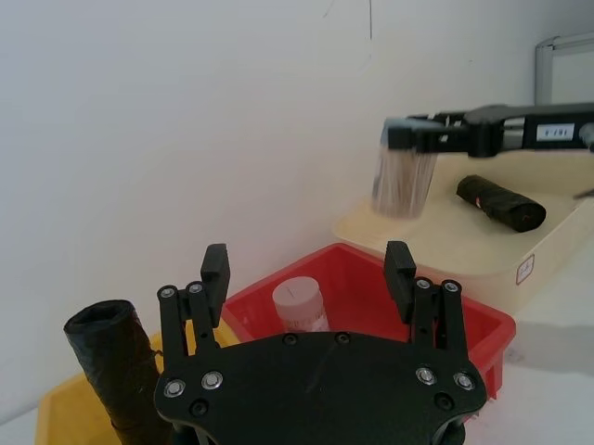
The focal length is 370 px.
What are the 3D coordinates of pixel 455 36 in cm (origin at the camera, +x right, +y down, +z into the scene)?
(25.8, -30.4, 58.6)

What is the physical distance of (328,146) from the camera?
20.57 inches

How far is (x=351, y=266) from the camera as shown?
0.471 metres

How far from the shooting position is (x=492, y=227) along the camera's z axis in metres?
0.566

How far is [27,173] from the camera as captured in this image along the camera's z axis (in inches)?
14.02

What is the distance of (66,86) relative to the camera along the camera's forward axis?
352mm

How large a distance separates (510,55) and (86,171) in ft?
2.390

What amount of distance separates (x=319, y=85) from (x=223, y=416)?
459mm

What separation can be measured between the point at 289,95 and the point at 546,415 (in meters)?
0.427

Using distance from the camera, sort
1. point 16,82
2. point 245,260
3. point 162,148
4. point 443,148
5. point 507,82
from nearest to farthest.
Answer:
point 443,148 < point 16,82 < point 162,148 < point 245,260 < point 507,82

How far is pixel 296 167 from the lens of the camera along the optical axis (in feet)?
1.668

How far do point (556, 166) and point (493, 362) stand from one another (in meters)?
0.414

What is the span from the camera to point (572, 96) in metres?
0.705

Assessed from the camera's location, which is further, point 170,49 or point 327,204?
point 327,204

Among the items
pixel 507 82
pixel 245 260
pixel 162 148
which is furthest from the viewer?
pixel 507 82

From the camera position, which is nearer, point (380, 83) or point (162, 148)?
point (162, 148)

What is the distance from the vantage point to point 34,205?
366mm

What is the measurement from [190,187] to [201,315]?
32.3 centimetres

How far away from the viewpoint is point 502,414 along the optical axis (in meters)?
0.312

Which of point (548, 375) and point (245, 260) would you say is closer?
point (548, 375)

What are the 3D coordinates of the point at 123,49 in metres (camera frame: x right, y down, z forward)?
(-0.174, -0.177, 0.366)

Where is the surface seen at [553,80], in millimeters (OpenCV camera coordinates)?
(512, -286, 718)

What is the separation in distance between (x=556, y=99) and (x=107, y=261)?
2.790 ft
